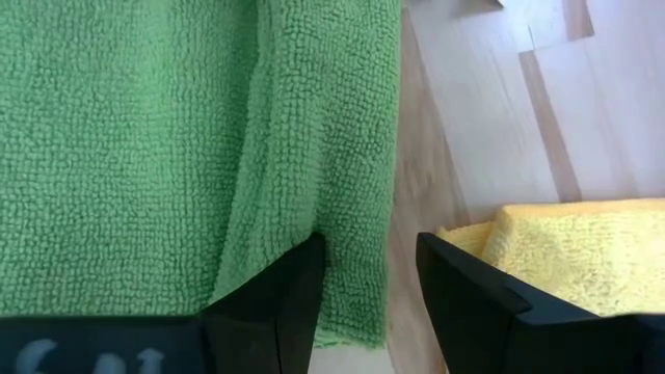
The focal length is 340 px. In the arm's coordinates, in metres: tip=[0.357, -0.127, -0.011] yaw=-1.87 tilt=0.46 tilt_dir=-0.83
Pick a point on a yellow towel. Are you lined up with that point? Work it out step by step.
Yellow towel: at (583, 248)
Going straight down, the gripper lands at: (366, 249)
Gap right in the image ≈ 0.090 m
Gap up in the image ≈ -0.003 m
Image right, in the arm's axes = (cos(yaw), sin(yaw)) = (cos(-1.87), sin(-1.87)) = (-0.295, -0.956)
Image up, in the arm's axes = (-sin(yaw), cos(yaw)) = (0.956, -0.295)
Move = gap right × image right + gap up × image up = 0.090 × (-0.295, -0.956) + (-0.003) × (0.956, -0.295) = (-0.029, -0.085) m
Goal = tip + move = (0.357, -0.127) + (-0.029, -0.085) = (0.328, -0.212) m
Distance to move = √((-0.029)² + (-0.085)²) = 0.090 m
Lined up (within 0.02 m)? 0.090 ≥ 0.02, so no
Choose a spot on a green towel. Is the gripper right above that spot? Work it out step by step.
Green towel: at (200, 110)
Going straight down, the gripper lands at: (366, 249)
Gap right in the image ≈ -0.055 m
Gap up in the image ≈ 0.050 m
Image right, in the arm's axes = (cos(yaw), sin(yaw)) = (cos(-1.87), sin(-1.87)) = (-0.295, -0.956)
Image up, in the arm's axes = (-sin(yaw), cos(yaw)) = (0.956, -0.295)
Move = gap right × image right + gap up × image up = -0.055 × (-0.295, -0.956) + 0.050 × (0.956, -0.295) = (0.064, 0.038) m
Goal = tip + move = (0.357, -0.127) + (0.064, 0.038) = (0.421, -0.089) m
Distance to move = √(0.064² + 0.038²) = 0.074 m
Lined up (within 0.02 m)? 0.074 ≥ 0.02, so no
